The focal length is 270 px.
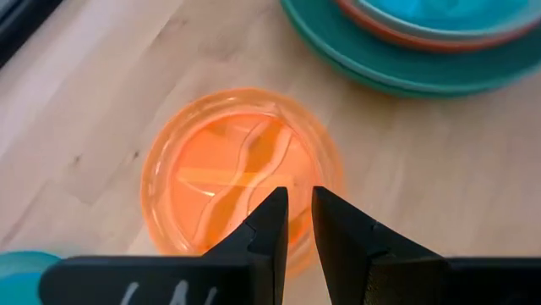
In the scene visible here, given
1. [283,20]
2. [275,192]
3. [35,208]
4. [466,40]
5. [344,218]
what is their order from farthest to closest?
[283,20] → [35,208] → [466,40] → [275,192] → [344,218]

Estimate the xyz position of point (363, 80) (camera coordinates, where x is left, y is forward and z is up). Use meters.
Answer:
(-0.074, 0.221, 0.061)

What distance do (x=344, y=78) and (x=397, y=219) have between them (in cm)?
13.3

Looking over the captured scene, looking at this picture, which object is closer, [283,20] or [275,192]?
[275,192]

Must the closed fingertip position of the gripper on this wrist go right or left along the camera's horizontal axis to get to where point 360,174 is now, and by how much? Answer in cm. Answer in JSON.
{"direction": "right", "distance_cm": 6.3}

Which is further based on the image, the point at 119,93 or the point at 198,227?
the point at 119,93

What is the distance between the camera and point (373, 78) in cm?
21.5

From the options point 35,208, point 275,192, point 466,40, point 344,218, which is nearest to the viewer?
point 344,218

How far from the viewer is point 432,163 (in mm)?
230

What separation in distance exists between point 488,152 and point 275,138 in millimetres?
182

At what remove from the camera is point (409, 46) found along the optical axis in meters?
0.213

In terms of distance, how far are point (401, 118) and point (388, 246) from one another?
0.209 meters

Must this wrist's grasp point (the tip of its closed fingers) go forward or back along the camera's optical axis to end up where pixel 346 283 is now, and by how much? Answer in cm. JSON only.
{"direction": "back", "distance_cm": 4.0}

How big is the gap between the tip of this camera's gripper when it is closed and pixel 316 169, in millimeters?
125

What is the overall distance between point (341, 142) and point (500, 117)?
145 millimetres

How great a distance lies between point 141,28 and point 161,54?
1.58 inches

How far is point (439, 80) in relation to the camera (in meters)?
0.206

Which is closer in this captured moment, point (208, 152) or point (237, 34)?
point (208, 152)

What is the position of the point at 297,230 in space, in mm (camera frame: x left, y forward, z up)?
(-19, 217, -60)

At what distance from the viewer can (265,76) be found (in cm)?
25.8

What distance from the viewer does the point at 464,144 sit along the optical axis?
234 millimetres

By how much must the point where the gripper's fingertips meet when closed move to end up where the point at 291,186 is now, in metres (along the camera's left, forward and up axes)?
(-0.005, 0.118, -0.007)

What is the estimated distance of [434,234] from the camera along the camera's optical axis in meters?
0.214

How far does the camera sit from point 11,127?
9.74 inches

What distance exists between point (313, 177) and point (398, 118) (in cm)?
9.4

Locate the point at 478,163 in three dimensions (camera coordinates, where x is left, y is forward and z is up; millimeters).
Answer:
(-174, 229, -7)

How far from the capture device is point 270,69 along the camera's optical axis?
260mm
